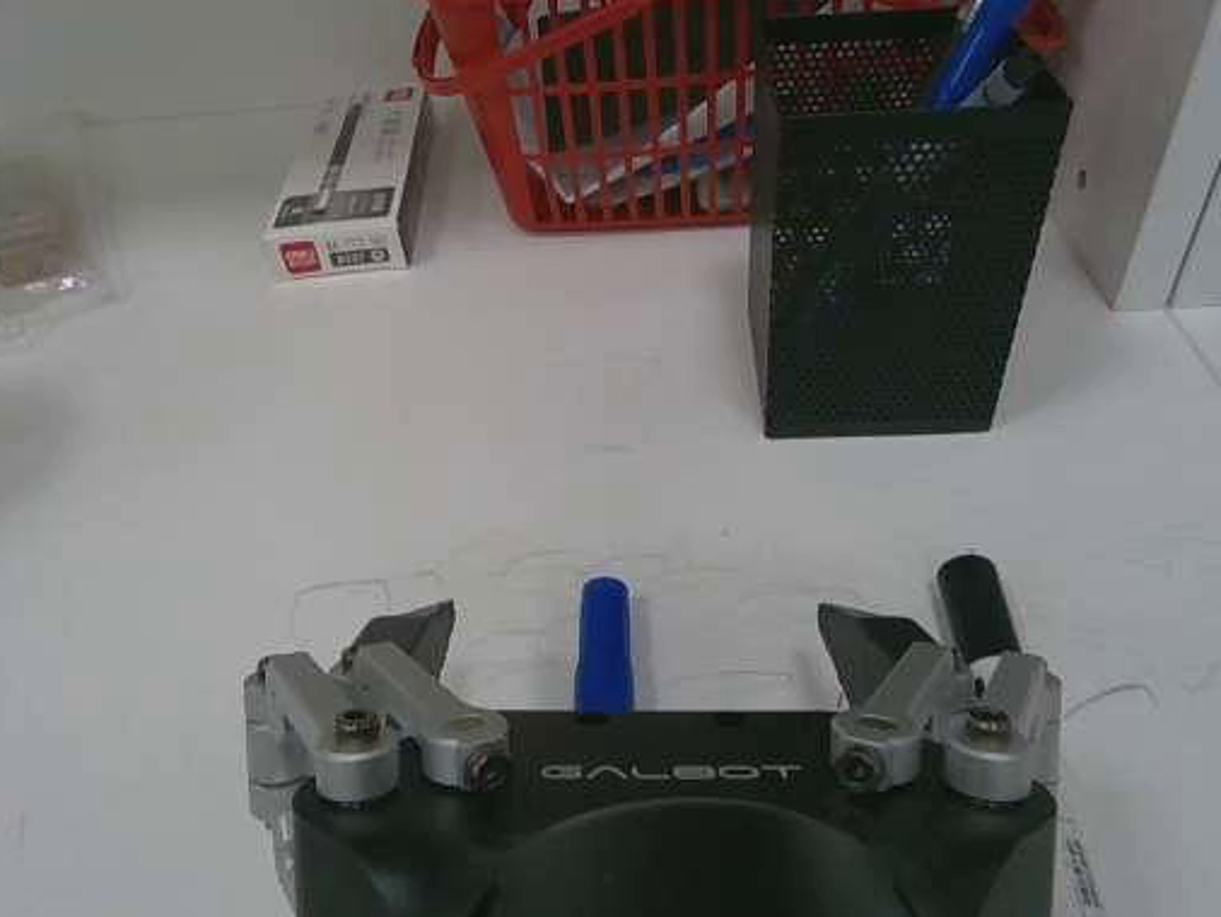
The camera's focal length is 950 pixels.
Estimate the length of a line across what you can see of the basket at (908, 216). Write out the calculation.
Actual size: about 12.7 cm
Edges: (899, 433), (917, 14)
Size in pixels = sqrt((917 - 899)^2 + (433 - 14)^2) = 419 px
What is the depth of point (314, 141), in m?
0.452
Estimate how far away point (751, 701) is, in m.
0.235
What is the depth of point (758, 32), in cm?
27.5
